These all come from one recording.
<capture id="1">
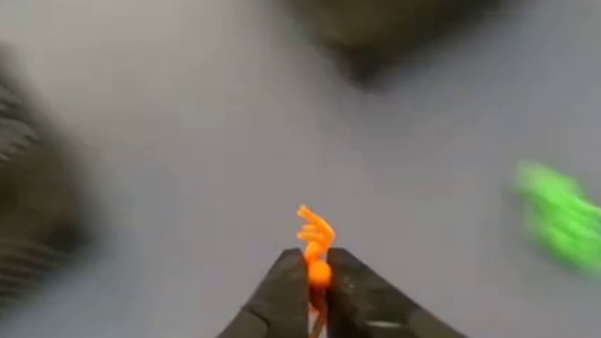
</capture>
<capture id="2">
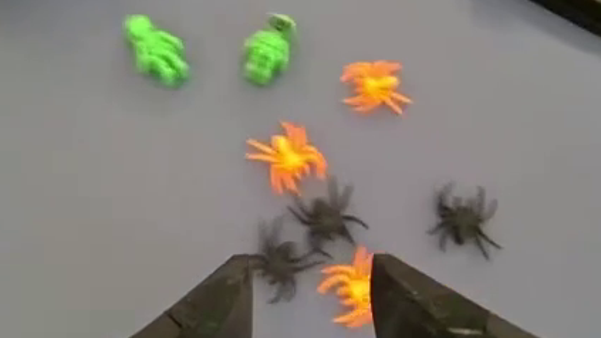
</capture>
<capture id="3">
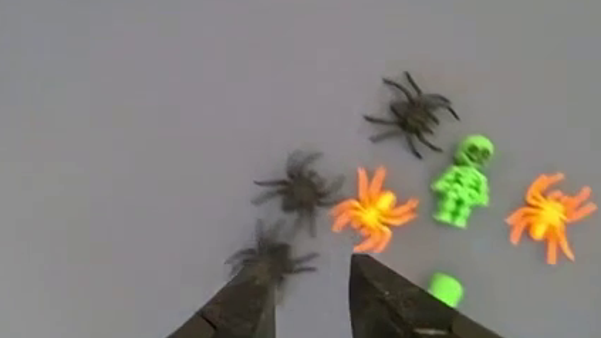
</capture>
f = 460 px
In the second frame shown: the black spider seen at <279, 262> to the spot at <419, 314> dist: 0.108 m.
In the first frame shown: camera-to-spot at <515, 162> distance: 0.175 m.
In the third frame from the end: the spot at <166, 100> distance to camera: 0.237 m.
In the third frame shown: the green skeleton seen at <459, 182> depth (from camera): 0.178 m.
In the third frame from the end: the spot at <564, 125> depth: 0.178 m.
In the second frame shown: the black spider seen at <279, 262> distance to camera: 0.183 m.
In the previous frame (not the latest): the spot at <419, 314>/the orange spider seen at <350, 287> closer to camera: The spot at <419, 314>.
